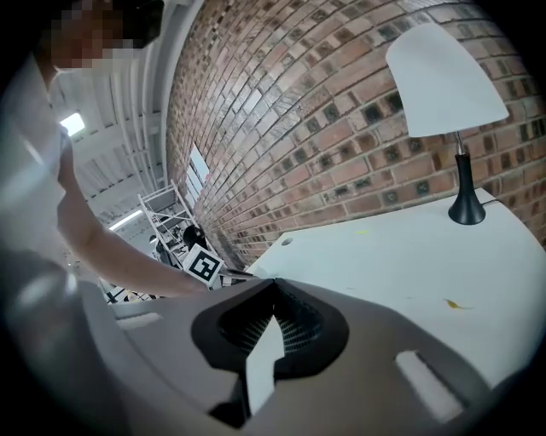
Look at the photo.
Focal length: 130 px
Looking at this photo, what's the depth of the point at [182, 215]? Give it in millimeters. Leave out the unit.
1984

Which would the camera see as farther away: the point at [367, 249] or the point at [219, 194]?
point at [219, 194]

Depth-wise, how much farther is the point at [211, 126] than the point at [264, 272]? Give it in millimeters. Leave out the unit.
227

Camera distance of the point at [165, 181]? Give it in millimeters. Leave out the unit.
2480

